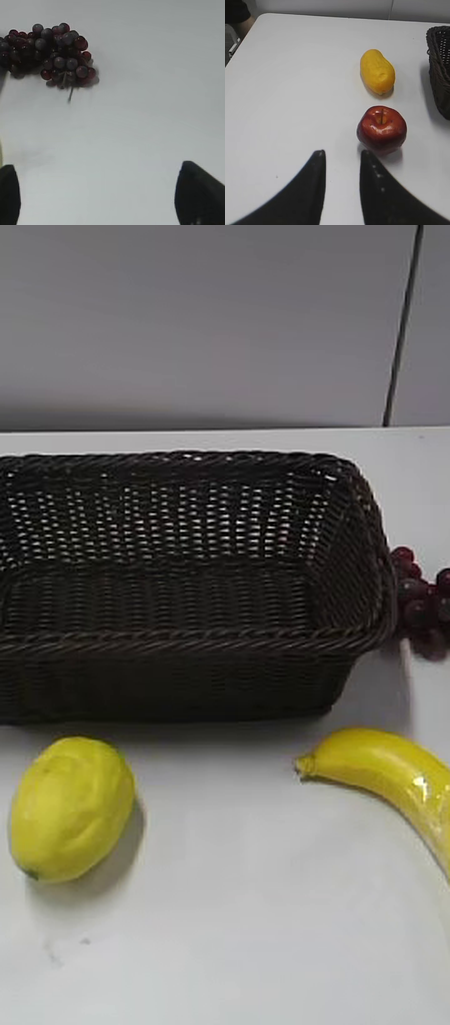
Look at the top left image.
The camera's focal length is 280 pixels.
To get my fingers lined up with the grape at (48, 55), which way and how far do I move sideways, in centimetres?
7.5 to the left
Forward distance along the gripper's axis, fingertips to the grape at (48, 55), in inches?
14.2
